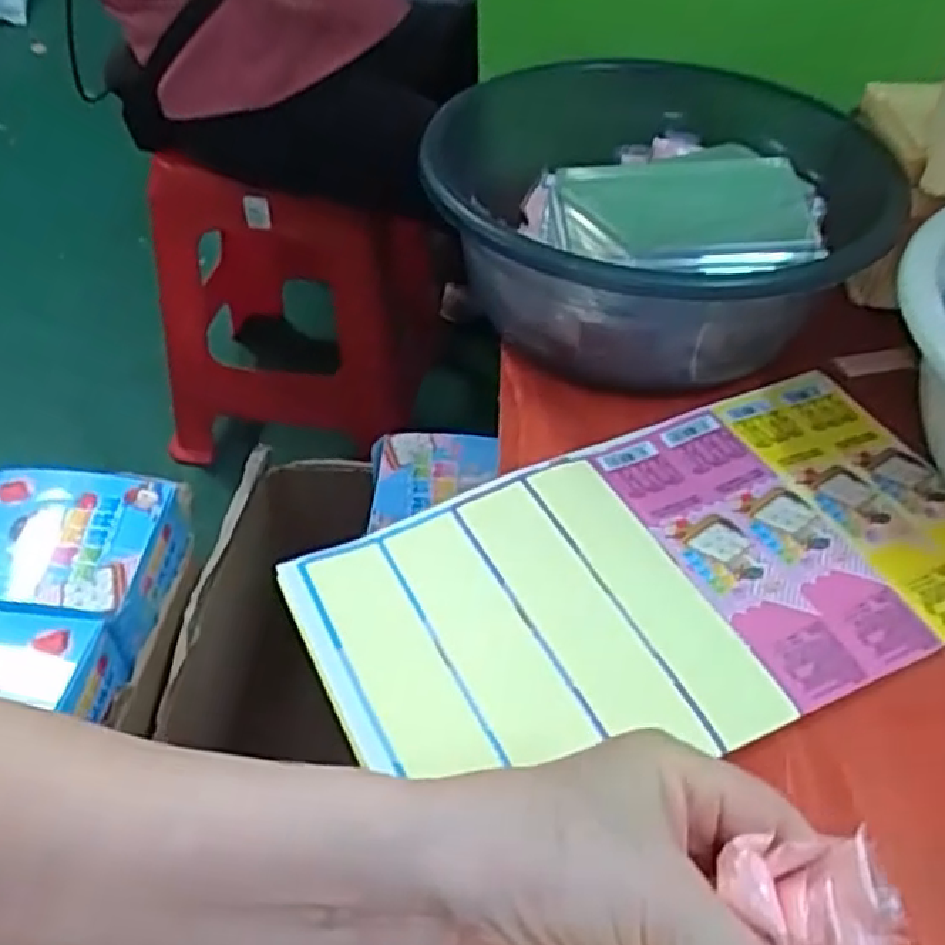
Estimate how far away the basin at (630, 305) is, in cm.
55.3
